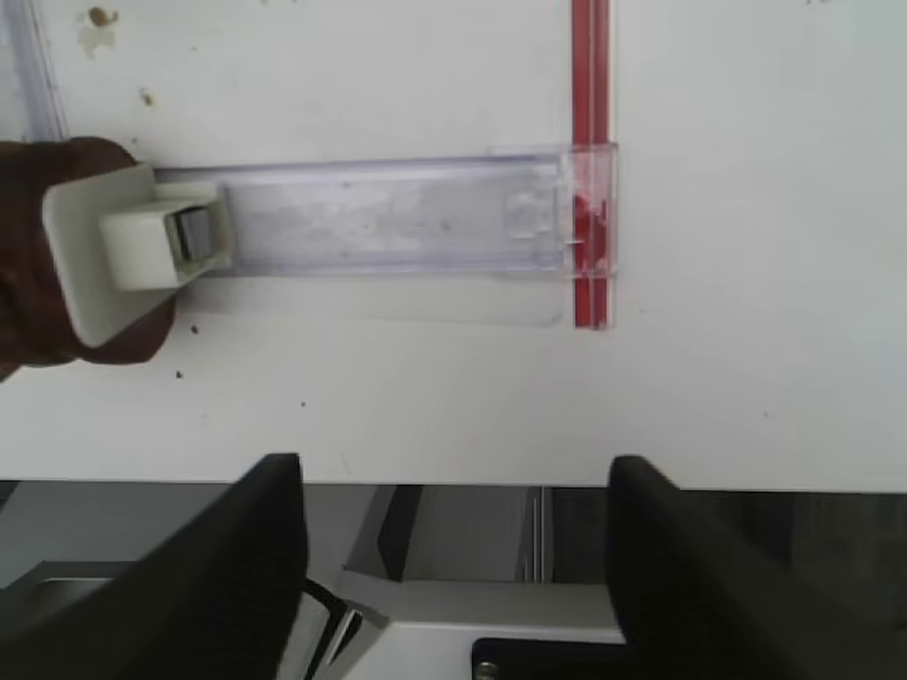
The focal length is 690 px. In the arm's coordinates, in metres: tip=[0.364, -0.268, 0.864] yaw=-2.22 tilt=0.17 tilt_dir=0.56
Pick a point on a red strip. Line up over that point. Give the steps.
Red strip: at (593, 254)
Going straight down, the gripper lands at: (505, 321)
Offset right in the image ≈ 0.025 m
Offset up in the image ≈ 0.023 m
Image right, in the arm's axes = (cos(yaw), sin(yaw)) = (cos(-2.22), sin(-2.22)) = (-0.605, -0.797)
Image up, in the arm's axes = (-sin(yaw), cos(yaw)) = (0.797, -0.605)
Move = offset right × image right + offset up × image up = 0.025 × (-0.605, -0.797) + 0.023 × (0.797, -0.605) = (0.003, -0.034) m
Target = tip + move = (0.364, -0.268) + (0.003, -0.034) = (0.367, -0.302) m
Distance to move = √(0.003² + (-0.034)²) = 0.034 m
Lined up before the move (within 0.02 m)? 0.034 ≥ 0.02, so no
